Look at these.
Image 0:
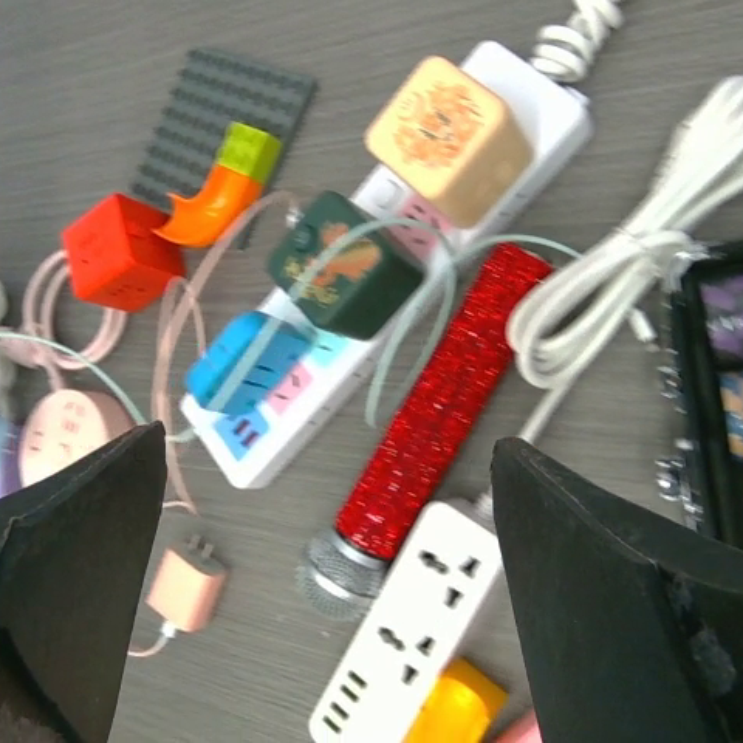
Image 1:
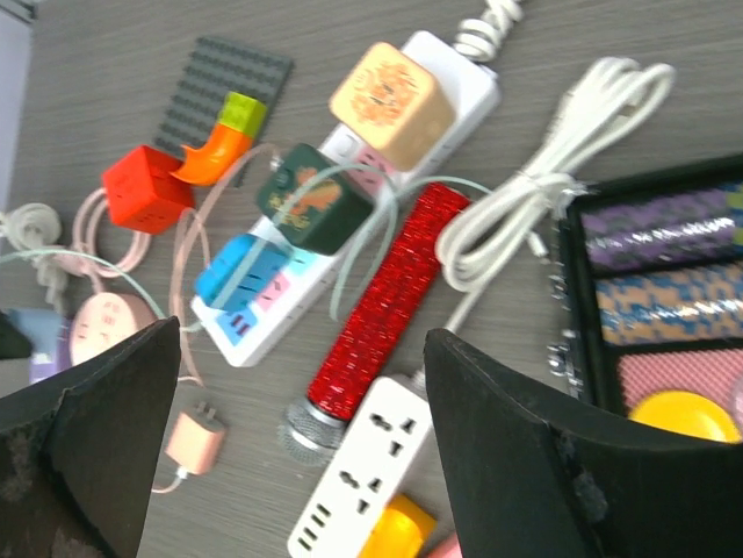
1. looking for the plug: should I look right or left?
Left.
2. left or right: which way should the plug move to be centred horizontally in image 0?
Right.
